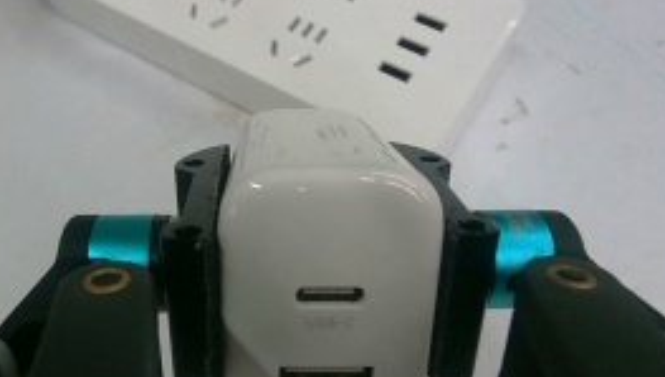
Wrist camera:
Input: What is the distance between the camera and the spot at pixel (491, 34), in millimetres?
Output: 224 mm
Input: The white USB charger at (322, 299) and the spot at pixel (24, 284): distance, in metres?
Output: 0.177 m
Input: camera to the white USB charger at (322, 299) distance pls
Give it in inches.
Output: 3.3 in
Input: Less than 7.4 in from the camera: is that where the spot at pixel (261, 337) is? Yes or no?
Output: yes
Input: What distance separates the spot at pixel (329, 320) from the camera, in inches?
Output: 3.3 in
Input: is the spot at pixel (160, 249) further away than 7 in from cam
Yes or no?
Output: no
